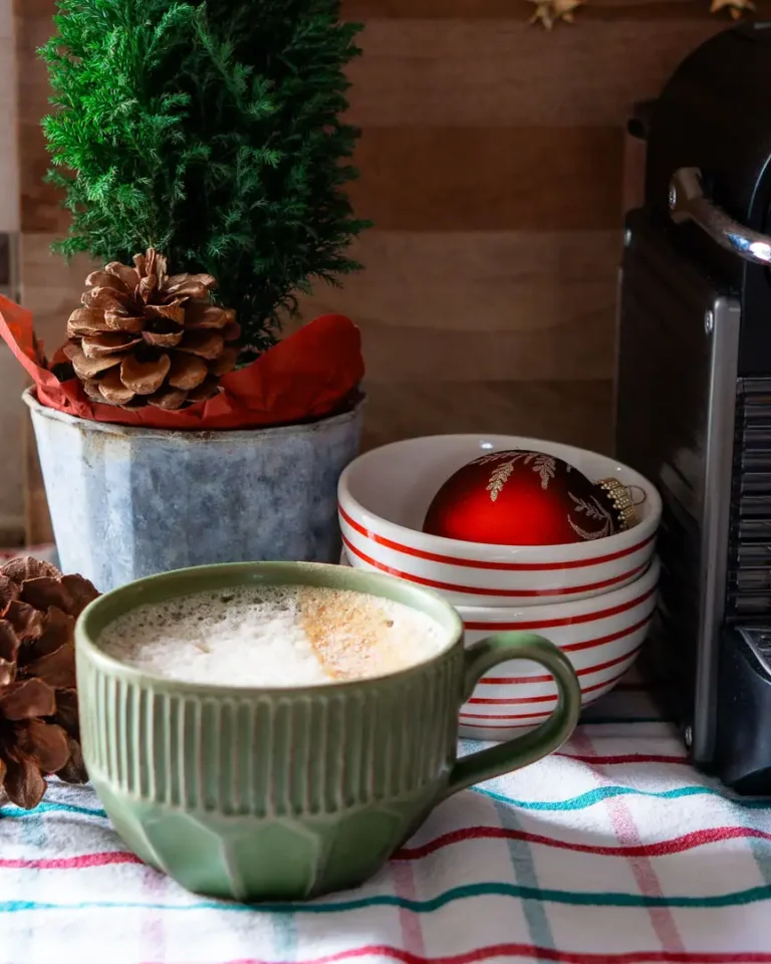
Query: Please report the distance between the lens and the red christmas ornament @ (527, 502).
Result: Estimated at 69.3 cm.
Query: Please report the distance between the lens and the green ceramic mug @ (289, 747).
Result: 56.7 cm, roughly.
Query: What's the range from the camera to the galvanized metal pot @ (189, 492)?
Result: The galvanized metal pot @ (189, 492) sits about 71.3 cm away.
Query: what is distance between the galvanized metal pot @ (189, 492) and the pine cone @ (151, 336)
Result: Approximately 7.0 cm.
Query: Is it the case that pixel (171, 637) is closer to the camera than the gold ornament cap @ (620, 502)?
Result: Yes
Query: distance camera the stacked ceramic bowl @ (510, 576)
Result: About 66.8 cm from the camera.
